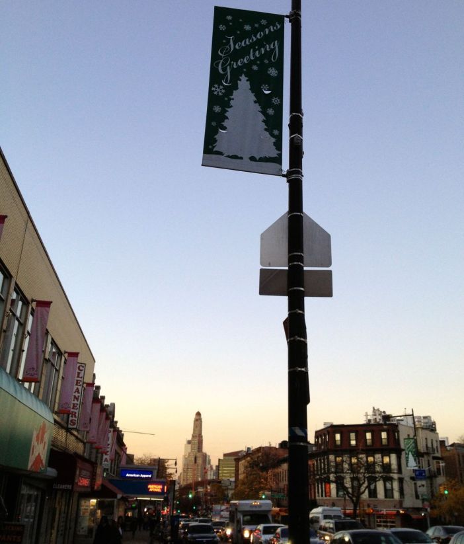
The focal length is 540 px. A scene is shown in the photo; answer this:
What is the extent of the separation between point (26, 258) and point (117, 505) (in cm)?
4720

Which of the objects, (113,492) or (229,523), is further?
(229,523)

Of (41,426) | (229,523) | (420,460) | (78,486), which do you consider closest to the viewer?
(41,426)

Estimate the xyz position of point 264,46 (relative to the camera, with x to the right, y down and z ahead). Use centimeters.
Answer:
(44, -308, 741)

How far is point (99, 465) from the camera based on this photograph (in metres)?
33.4

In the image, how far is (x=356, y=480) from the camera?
61.8 m

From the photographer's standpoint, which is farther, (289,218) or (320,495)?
(320,495)

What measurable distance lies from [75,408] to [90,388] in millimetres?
2715

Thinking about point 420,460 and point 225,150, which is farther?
point 420,460

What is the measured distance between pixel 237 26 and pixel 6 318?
11395mm

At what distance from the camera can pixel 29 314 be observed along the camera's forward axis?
17984 millimetres

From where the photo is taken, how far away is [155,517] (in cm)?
5972

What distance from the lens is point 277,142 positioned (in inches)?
268

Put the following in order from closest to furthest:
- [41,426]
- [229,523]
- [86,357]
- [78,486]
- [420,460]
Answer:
[41,426] < [78,486] < [86,357] < [229,523] < [420,460]

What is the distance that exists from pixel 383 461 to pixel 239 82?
243 feet

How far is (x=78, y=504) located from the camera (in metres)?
33.2

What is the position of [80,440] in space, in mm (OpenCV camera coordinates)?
(-7905, 8783, 28250)

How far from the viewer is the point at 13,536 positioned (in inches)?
397

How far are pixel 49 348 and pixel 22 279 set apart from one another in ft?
18.3

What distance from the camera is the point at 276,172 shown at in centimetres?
657

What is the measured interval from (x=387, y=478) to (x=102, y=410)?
167 ft

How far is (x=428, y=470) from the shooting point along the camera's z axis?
2995 inches

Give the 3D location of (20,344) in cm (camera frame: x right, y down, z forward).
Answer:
(-672, 231, 1720)
